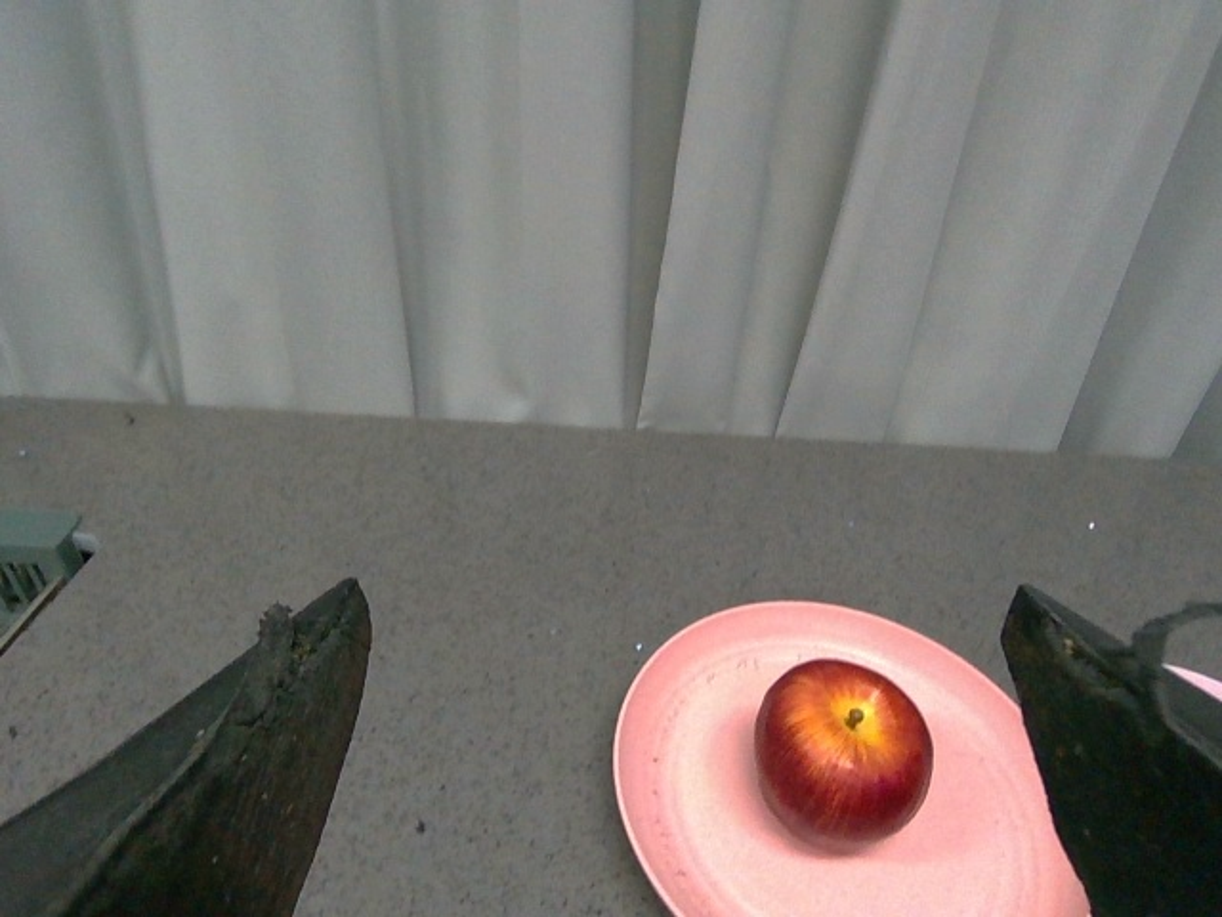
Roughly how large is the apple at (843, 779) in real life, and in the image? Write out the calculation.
Real size ≈ 8.2 cm
Edges: (843, 661), (843, 849)
Size in pixels = 849 - 661 = 188 px
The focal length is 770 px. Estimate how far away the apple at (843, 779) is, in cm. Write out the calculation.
Distance = focal length · real size / size in pixels = 770 · 8.2 / 188 = 33.6 cm
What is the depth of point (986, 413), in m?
0.687
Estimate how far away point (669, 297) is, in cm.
61.9
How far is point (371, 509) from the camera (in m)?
0.580
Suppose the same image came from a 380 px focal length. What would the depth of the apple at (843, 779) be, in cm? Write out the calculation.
Distance = focal length · real size / size in pixels = 380 · 8.2 / 188 = 16.6 cm
